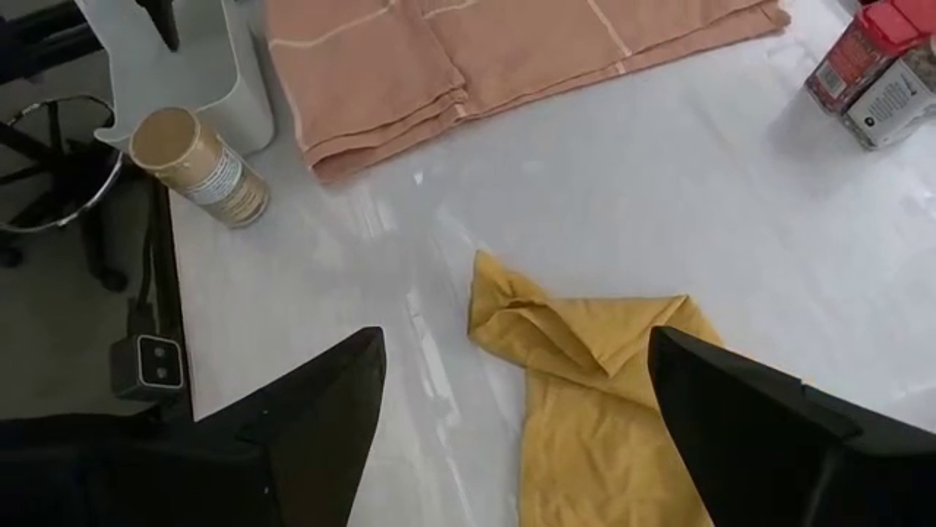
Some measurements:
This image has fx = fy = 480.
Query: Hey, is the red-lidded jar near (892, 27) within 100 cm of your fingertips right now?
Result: yes
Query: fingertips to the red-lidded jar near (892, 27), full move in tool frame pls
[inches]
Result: Move 12.1 in right, 3.9 in up and 12.2 in forward.
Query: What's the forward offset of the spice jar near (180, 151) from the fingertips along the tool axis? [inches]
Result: Estimated 10.7 in.
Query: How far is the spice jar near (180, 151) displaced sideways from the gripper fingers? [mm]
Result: About 237 mm left.
